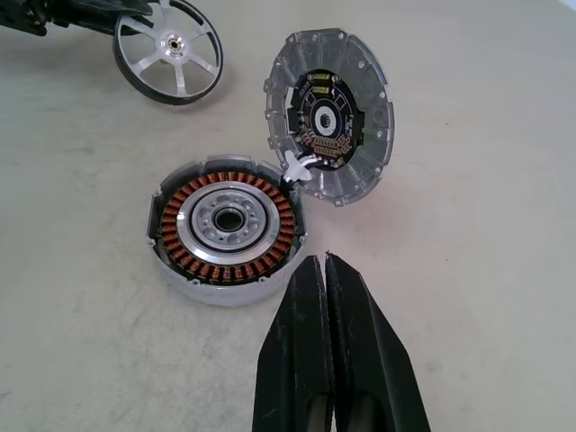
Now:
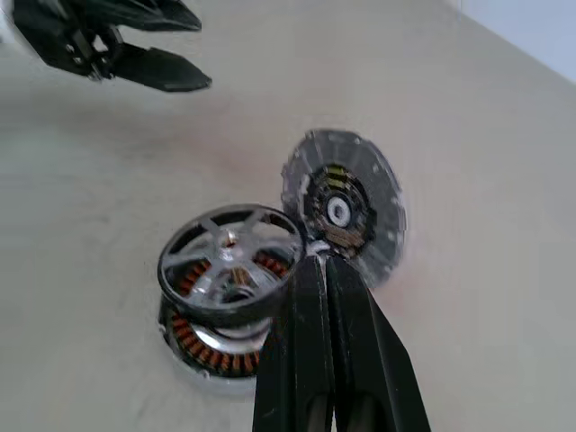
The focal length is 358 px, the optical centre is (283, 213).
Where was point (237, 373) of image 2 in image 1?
[227, 281]
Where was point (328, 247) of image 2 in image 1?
[316, 160]
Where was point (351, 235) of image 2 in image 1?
[339, 143]
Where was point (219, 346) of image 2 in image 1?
[209, 258]
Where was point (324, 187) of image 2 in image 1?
[309, 97]
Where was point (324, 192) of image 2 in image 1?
[309, 102]
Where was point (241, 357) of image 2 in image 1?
[232, 269]
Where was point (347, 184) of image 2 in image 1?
[333, 89]
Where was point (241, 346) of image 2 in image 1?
[231, 258]
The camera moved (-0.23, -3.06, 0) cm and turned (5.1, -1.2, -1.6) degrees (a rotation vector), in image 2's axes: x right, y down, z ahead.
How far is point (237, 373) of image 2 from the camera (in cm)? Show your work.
Same point in image 1: (227, 281)
Lens distortion: small
Corrected for the turn = (227, 281) rotated by (-5.1, 1.2, 1.6) degrees = (231, 313)
Disparity in y = 313 - 373 = -60 px
Pixels from centre = 313 - 213 = 100 px
Depth = (focal length * move down - pixels from centre * move ahead) / disparity = (358 * (-3.06) - 100 * 0) / (-60) = (-1095.48 - 0) / (-60) = -1095.48 / (-60) = 18.3 cm
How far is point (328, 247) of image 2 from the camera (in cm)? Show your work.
Same point in image 1: (316, 160)
Lens distortion: small
Corrected for the turn = (316, 160) rotated by (-5.1, 1.2, 1.6) degrees = (324, 193)
Disparity in y = 193 - 247 = -54 px
Pixels from centre = 193 - 213 = -20 px
Depth = (focal length * move down - pixels from centre * move ahead) / disparity = (358 * (-3.06) - (-20) * 0) / (-54) = (-1095.48 - 0) / (-54) = -1095.48 / (-54) = 20.3 cm
